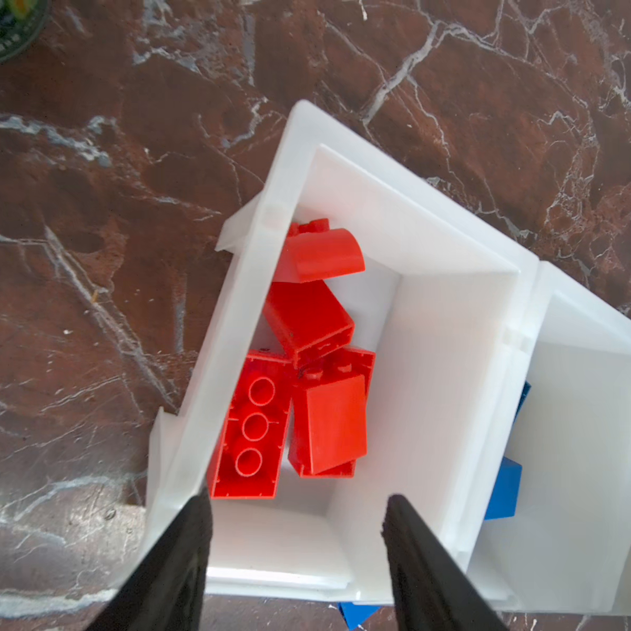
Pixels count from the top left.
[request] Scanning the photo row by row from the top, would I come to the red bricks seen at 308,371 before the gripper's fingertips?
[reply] yes
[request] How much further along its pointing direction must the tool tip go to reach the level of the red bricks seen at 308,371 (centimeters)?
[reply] 7.6
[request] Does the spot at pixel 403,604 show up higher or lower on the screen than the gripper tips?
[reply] lower
